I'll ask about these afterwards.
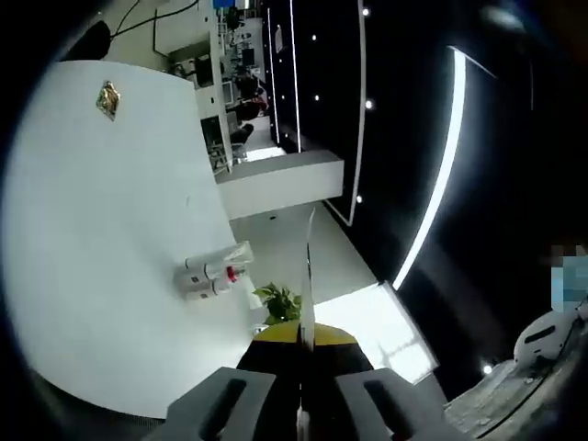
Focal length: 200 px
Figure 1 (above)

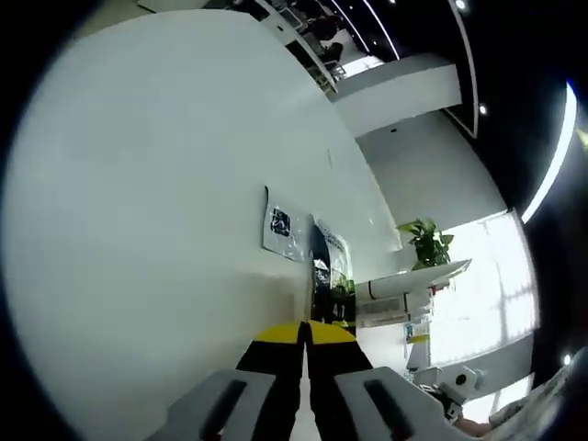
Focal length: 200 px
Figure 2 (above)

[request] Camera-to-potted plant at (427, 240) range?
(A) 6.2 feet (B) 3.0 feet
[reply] (B) 3.0 feet
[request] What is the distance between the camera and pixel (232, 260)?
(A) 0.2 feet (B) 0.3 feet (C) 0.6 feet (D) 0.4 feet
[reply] (D) 0.4 feet
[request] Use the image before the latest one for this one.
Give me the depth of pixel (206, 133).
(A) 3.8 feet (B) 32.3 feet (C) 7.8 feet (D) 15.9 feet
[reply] (C) 7.8 feet
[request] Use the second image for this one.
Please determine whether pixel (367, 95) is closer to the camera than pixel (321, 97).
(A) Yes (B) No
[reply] (B) No
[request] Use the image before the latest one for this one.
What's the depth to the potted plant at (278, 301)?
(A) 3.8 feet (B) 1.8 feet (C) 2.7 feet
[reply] (A) 3.8 feet
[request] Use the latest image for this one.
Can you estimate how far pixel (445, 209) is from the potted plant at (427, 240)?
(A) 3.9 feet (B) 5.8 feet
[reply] (B) 5.8 feet
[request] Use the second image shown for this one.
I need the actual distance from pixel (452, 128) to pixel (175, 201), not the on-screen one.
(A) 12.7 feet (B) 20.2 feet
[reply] (A) 12.7 feet
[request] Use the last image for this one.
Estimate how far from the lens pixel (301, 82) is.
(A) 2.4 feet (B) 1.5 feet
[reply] (B) 1.5 feet
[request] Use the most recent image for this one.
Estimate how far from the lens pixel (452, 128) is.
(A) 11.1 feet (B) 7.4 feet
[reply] (B) 7.4 feet
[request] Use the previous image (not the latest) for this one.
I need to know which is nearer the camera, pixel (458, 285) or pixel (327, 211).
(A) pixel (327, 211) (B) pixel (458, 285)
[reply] (B) pixel (458, 285)
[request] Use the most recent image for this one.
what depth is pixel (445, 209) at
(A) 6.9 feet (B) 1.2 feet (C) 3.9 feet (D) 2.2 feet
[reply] (A) 6.9 feet
